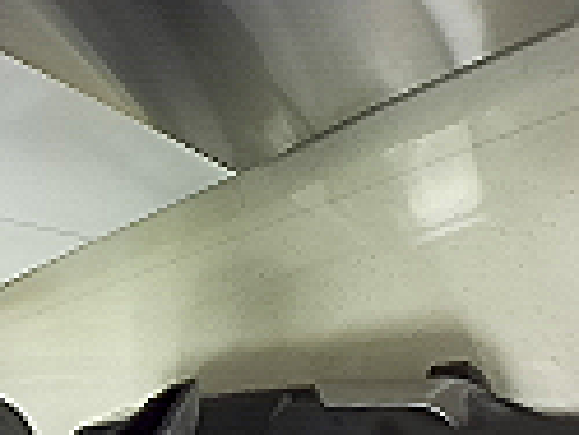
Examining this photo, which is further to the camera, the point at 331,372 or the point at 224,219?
the point at 224,219

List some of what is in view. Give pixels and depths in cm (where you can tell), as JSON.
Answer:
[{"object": "pale floor", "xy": [405, 256], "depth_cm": 76.6}, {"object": "steel panel", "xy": [266, 57]}]

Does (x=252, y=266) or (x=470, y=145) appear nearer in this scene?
(x=470, y=145)

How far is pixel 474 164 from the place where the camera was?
29.39 inches

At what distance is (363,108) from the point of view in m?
0.75

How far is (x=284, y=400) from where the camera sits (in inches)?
21.73

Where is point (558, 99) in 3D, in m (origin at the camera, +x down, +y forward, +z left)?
(-0.195, 0.708, -0.442)

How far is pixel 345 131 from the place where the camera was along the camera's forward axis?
88.3 centimetres

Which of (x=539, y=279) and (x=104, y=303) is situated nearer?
(x=539, y=279)

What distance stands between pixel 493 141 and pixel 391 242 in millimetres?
248

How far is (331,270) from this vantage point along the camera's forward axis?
0.82 m

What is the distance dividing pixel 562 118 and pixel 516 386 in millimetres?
434

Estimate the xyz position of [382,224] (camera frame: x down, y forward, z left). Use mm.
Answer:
(13, 797, -174)

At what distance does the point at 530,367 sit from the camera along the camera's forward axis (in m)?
0.64

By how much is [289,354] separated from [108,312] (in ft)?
1.89

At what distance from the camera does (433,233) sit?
2.471ft

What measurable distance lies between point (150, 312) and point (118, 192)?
342mm

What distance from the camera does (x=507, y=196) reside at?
71.2cm
